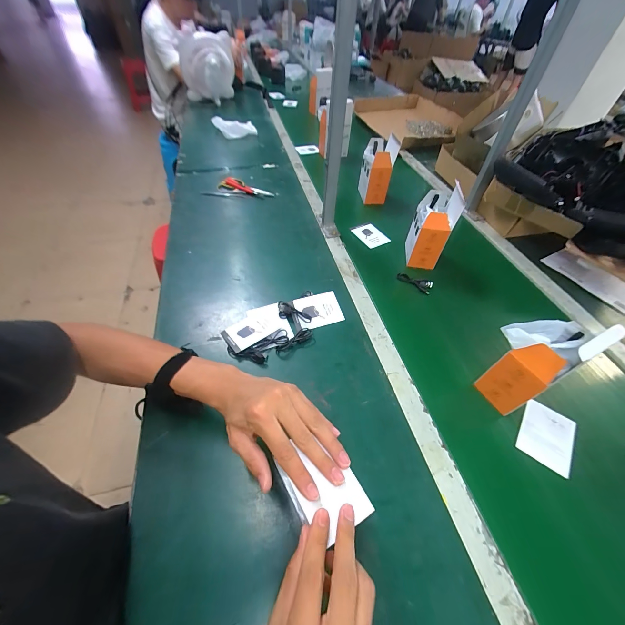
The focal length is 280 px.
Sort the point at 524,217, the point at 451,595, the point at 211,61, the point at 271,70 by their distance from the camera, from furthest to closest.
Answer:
the point at 271,70 > the point at 211,61 > the point at 524,217 > the point at 451,595

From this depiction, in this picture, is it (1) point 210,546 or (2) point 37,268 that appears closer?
(1) point 210,546

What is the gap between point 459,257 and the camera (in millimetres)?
726

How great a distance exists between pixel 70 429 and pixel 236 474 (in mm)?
1043

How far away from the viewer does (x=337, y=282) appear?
0.612 m

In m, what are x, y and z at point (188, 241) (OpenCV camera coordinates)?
(-0.308, -0.175, 0.693)

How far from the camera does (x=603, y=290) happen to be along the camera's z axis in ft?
2.035

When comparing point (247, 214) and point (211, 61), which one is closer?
point (247, 214)

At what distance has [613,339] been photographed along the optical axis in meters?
0.344

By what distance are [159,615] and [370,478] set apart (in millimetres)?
273

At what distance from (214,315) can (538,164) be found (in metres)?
0.880

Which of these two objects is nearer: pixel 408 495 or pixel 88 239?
pixel 408 495

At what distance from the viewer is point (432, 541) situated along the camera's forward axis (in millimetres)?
346

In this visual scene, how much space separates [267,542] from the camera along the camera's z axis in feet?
1.105

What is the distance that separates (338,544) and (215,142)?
132.1 cm

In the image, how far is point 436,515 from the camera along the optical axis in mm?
361

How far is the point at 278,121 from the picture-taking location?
1.252 m

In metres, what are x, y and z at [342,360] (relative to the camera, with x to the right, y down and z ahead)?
(0.053, 0.086, 0.498)

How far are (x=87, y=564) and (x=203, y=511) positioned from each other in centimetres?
12.4

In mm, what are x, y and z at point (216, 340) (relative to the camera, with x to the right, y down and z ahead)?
(-176, 51, 510)

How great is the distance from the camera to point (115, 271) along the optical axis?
5.655 feet

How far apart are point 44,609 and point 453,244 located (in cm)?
88.4

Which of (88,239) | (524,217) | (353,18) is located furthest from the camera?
(88,239)
